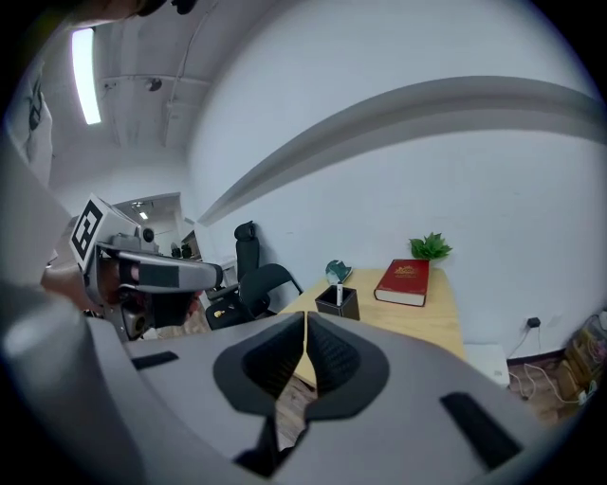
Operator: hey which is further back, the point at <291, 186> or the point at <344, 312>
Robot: the point at <291, 186>
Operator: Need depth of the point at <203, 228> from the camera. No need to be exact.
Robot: 2514 mm
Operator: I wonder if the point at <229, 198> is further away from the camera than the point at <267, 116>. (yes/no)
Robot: yes
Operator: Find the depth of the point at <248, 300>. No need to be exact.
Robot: 863 mm
